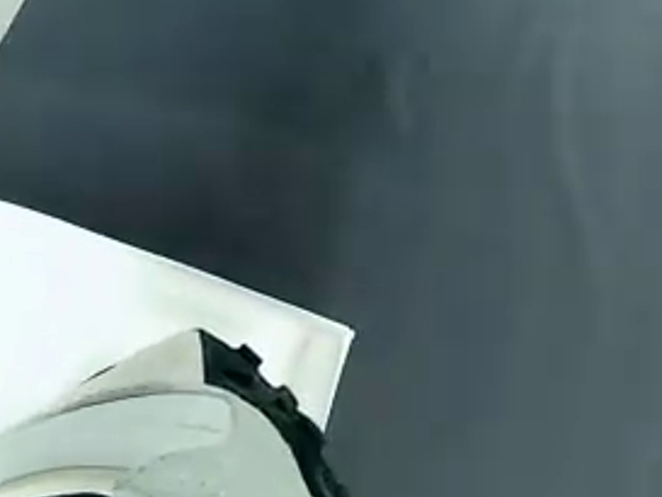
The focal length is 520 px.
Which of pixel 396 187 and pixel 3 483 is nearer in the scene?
pixel 3 483

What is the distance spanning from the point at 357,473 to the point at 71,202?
271 mm

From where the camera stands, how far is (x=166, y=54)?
352 mm

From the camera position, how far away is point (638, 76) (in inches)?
16.32

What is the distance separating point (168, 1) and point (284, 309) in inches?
11.87

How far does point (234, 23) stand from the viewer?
36.4 centimetres

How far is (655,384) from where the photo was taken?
14.21 inches

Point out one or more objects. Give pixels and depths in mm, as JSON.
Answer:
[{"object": "white-and-black sneaker", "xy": [190, 478], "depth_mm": 82}]

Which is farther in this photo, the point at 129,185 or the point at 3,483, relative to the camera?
the point at 129,185

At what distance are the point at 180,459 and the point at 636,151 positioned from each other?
0.453 metres

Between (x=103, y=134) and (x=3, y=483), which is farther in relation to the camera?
(x=103, y=134)

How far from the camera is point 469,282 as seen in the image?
35.1cm

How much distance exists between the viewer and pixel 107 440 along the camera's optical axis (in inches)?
3.49

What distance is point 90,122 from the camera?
33.5 cm

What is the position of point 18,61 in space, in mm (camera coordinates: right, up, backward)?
(-245, 159, -337)

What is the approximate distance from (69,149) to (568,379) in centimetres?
40.5

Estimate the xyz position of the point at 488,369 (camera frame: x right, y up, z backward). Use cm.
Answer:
(11.2, -8.3, -34.2)

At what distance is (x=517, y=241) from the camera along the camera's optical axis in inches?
14.25
